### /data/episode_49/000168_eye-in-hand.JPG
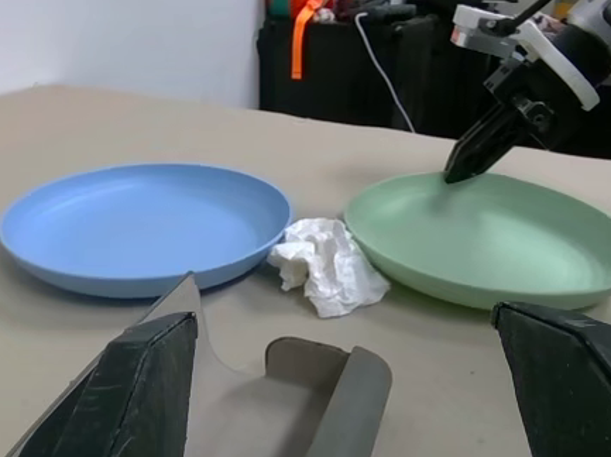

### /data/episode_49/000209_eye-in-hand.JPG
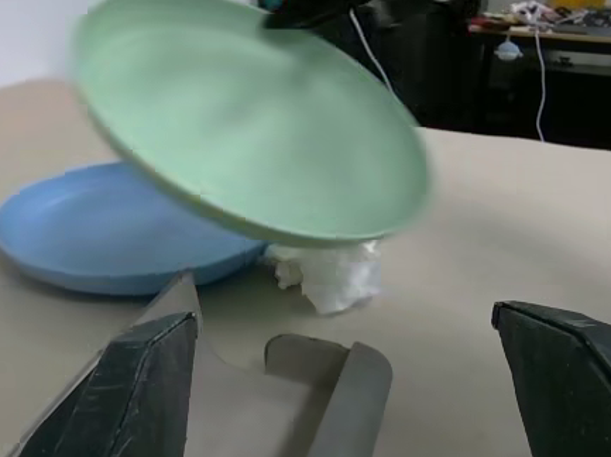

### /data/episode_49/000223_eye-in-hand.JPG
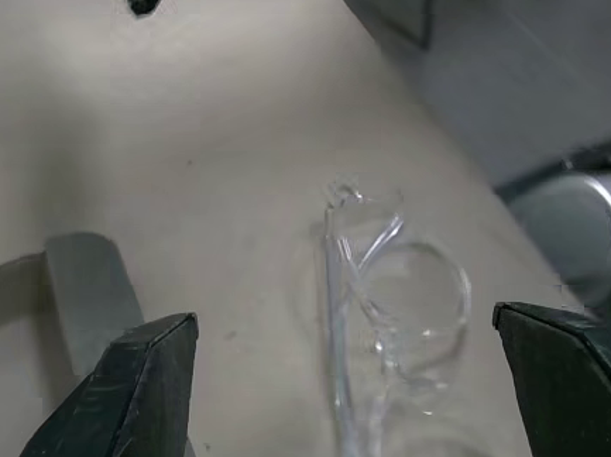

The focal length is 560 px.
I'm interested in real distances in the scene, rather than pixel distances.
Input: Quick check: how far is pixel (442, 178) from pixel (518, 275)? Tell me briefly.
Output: Close to 0.04m.
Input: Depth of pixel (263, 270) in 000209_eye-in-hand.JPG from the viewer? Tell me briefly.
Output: Close to 0.32m.
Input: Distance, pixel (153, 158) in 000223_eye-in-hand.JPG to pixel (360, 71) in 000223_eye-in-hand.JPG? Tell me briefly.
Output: Just about 0.09m.
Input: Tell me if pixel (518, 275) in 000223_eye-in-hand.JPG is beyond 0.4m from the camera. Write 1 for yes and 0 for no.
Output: 0
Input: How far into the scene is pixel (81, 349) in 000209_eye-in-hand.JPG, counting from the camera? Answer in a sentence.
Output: The camera is 0.26m from pixel (81, 349) in 000209_eye-in-hand.JPG.
